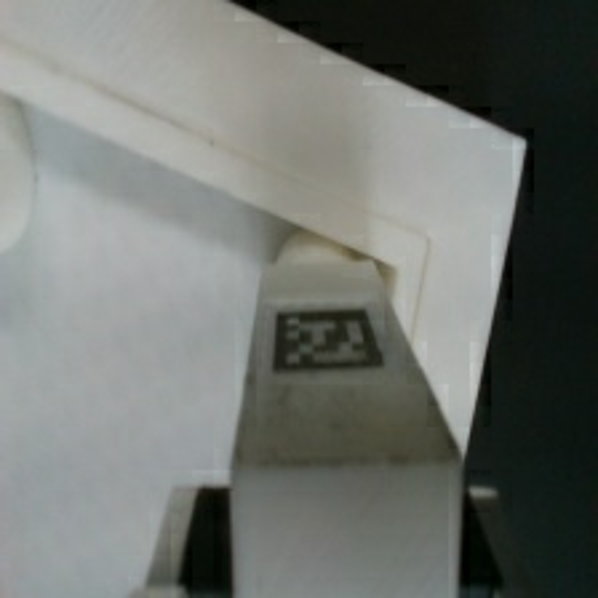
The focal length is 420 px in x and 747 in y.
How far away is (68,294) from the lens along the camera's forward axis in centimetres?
14.6

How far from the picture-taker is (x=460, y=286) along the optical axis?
0.116m

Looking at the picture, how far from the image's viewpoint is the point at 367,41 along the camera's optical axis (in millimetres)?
134

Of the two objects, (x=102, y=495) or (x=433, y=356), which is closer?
(x=433, y=356)

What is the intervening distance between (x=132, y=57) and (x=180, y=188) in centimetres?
3.4

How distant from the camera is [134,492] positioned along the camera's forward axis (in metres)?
0.157

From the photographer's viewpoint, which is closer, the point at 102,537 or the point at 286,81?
the point at 286,81

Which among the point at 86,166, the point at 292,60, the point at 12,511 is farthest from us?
the point at 12,511

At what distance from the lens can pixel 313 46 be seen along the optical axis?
0.355 ft

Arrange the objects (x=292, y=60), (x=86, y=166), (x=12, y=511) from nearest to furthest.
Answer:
(x=292, y=60) < (x=86, y=166) < (x=12, y=511)

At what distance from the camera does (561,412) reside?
150mm

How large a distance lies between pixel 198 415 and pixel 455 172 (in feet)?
0.318

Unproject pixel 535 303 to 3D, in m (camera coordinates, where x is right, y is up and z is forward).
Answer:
(0.079, -0.002, 0.144)

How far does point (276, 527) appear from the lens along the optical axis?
0.059 m

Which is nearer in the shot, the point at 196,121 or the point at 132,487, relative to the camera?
the point at 196,121

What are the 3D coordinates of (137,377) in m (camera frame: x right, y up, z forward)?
(-0.059, -0.017, 0.150)

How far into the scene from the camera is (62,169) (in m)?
0.140

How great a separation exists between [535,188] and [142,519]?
0.501 feet

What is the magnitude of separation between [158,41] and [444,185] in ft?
0.254

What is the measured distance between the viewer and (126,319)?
0.482ft

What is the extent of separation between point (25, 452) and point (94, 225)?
0.058 meters

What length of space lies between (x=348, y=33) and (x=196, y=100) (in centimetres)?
5.1

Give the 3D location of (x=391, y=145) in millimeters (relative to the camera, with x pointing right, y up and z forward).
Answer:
(23, 22, 111)
